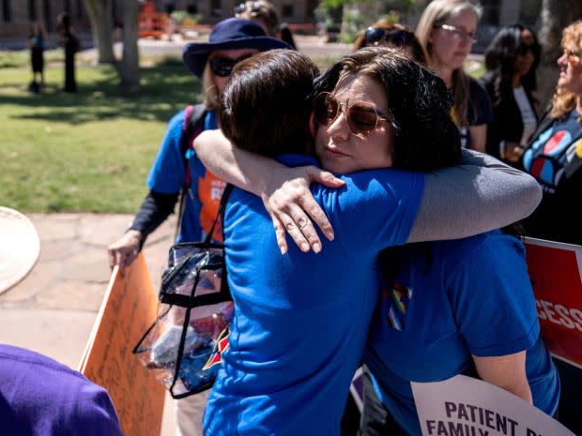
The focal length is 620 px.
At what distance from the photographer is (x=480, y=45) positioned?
3562 cm

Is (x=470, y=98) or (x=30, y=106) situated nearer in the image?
(x=470, y=98)

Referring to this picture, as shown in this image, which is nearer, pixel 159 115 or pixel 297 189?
pixel 297 189

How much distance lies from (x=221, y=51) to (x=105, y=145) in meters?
7.14

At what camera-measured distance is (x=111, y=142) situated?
983 centimetres

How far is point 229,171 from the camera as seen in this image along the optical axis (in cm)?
182

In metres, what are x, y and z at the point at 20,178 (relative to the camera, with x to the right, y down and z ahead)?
(-3.40, -0.50, 7.50)

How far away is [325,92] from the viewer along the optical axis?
5.68 feet

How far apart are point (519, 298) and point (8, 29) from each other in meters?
48.1

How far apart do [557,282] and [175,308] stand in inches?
50.8

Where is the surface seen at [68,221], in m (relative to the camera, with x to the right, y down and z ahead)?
(-2.25, 0.04, 6.11)

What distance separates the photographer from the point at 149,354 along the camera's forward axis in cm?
219

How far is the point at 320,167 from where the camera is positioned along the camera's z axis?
173 centimetres

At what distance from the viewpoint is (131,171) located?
8101mm

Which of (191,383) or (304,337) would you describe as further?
(191,383)

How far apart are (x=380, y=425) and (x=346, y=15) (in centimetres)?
1869

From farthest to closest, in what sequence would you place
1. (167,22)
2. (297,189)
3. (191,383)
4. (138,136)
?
(167,22) > (138,136) > (191,383) > (297,189)

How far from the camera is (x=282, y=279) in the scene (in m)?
1.54

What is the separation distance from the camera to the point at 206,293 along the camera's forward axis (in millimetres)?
2031

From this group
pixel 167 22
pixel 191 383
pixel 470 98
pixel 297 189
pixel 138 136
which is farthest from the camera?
pixel 167 22

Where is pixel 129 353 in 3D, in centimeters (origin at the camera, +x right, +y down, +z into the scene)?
(-64, 54, 241)

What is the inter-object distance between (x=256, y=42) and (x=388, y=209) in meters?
1.72

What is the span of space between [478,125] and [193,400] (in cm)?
223
